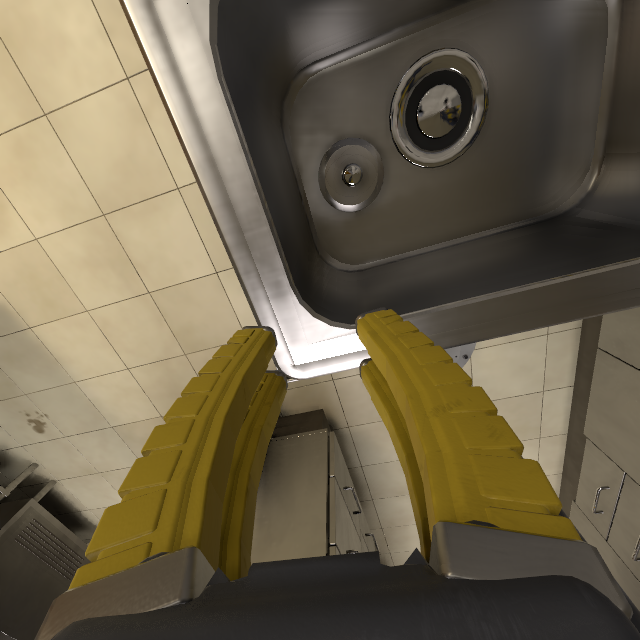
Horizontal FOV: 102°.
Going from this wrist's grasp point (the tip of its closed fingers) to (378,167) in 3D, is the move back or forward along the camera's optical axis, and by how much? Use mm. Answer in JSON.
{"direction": "forward", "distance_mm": 115}

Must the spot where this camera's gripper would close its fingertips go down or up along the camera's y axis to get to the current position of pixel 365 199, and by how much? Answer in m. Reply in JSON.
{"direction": "up", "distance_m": 0.148}

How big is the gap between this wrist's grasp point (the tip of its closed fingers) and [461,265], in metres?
0.184

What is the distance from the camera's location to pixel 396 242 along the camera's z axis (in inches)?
11.63

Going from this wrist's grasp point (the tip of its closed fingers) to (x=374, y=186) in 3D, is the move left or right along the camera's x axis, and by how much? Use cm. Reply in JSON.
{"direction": "right", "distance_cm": 5.7}

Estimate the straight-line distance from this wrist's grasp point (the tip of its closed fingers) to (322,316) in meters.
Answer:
0.066

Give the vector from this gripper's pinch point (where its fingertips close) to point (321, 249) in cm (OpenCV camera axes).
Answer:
(0.2, -10.3, 15.6)

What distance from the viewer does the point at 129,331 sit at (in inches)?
48.18

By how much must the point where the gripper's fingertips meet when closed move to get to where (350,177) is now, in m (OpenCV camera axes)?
(0.029, -0.157, 0.101)

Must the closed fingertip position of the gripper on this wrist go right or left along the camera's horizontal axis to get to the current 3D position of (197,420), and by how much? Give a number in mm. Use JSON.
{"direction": "left", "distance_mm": 39}

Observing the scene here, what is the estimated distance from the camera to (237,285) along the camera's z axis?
3.642ft

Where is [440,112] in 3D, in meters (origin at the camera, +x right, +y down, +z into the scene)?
(0.113, -0.195, 0.242)

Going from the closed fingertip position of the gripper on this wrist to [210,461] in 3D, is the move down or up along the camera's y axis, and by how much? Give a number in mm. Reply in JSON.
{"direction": "down", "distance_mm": 18}

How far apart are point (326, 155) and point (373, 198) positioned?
0.208 ft

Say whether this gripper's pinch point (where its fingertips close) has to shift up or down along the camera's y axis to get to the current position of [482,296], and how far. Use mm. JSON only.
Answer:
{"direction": "up", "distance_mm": 38}

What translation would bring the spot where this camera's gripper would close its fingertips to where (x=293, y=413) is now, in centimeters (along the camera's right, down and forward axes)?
(-14.4, 48.7, 125.5)

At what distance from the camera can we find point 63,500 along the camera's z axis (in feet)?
5.938

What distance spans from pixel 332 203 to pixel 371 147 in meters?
0.063

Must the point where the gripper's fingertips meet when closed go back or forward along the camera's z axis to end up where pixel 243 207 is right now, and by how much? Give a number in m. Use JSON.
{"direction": "forward", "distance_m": 0.027}

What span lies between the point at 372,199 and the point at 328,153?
6.3cm
